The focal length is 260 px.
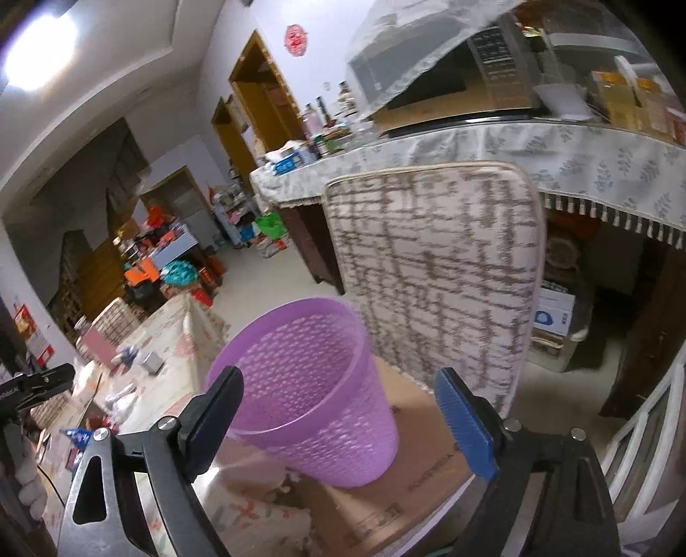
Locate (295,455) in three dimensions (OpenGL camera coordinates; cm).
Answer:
(-4.5, -16.6, -23.5)

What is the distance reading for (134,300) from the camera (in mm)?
2384

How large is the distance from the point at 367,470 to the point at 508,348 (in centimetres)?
26.0

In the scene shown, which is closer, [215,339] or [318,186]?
[215,339]

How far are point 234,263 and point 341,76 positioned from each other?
3.014 meters

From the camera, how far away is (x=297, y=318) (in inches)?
15.21

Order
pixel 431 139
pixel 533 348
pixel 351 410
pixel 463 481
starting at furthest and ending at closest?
1. pixel 533 348
2. pixel 431 139
3. pixel 463 481
4. pixel 351 410

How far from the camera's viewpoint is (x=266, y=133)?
2.358 metres

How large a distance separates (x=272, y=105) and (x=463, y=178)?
9.580ft

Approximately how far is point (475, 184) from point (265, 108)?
2.919 m

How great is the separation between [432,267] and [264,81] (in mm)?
3060

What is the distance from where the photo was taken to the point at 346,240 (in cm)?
51.8

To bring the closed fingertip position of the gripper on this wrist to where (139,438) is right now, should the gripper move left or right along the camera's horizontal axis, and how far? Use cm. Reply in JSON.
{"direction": "left", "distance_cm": 6.5}

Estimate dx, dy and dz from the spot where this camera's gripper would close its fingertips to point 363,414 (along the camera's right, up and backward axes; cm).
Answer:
(2.4, -8.5, -12.2)

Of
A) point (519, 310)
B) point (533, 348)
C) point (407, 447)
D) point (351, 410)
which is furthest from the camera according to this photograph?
point (533, 348)

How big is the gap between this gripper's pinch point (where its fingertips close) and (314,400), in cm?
34.8

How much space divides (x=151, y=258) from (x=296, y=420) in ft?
10.668

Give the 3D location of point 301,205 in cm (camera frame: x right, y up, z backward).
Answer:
(-21.9, 52.9, -146.9)

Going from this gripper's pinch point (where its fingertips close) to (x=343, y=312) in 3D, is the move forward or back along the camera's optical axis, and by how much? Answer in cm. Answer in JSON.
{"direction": "forward", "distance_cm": 20.6}

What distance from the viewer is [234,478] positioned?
0.229 m

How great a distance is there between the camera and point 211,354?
0.517 m

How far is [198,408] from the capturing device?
0.256 ft

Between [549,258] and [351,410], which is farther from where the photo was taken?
[549,258]

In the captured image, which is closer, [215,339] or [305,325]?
[305,325]

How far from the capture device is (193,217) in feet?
14.291

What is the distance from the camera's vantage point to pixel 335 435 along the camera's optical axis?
0.769 ft

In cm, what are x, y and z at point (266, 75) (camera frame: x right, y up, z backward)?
(-79.4, 242.8, -205.7)
